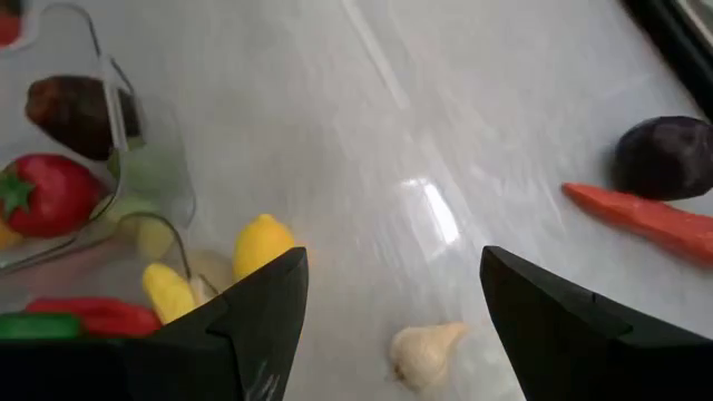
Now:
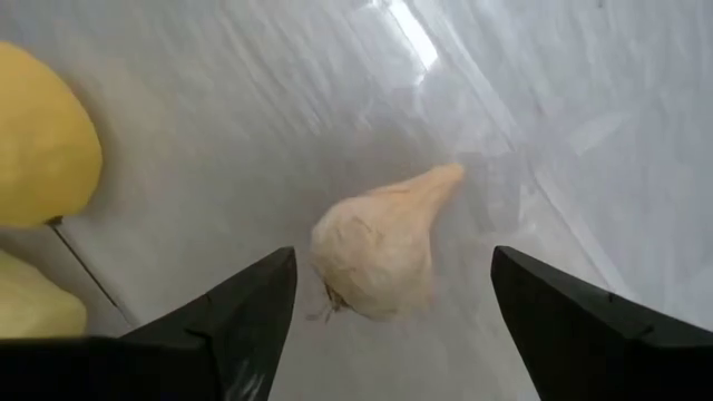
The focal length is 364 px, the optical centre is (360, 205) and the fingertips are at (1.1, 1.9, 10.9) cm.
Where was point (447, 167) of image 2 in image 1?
[459, 323]
